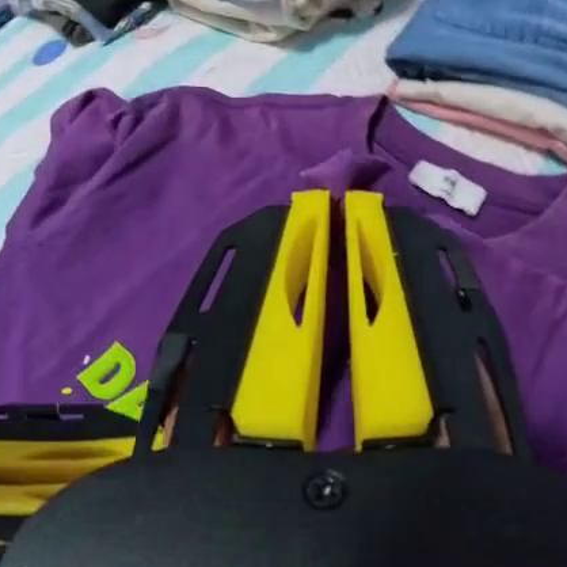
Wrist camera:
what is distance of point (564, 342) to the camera About 7.7 inches.
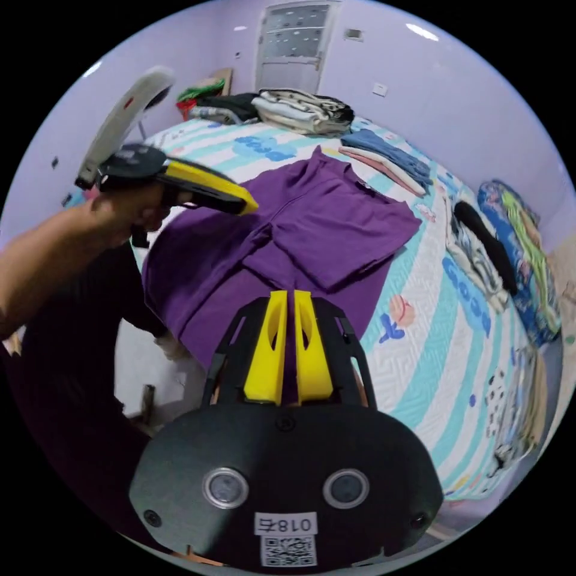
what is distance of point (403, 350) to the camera About 7.4 inches.
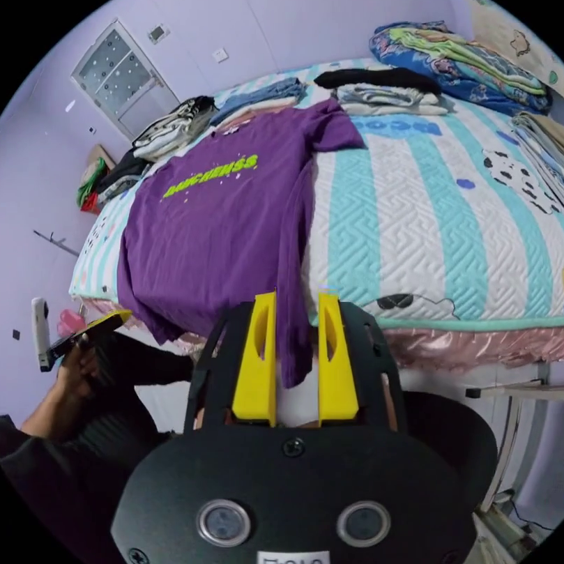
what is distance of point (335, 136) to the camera About 11.8 inches.
